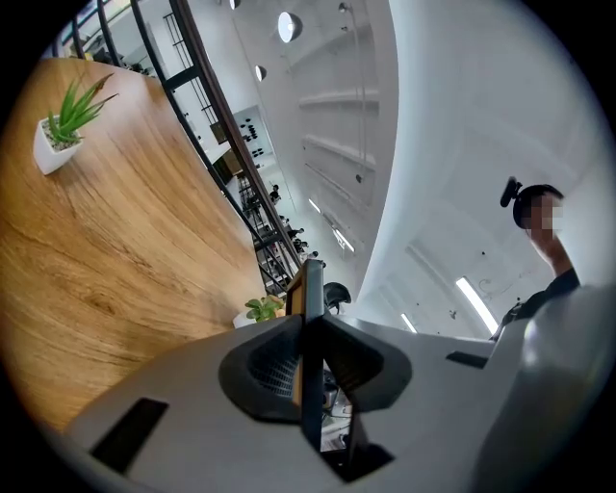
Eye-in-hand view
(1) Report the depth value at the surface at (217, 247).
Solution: 0.43m, roughly.
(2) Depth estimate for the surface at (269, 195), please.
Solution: It's roughly 0.97m from the lens.
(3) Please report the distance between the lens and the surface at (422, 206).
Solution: About 2.02m.
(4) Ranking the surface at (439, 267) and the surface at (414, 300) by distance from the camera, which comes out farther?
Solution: My answer is the surface at (414, 300).
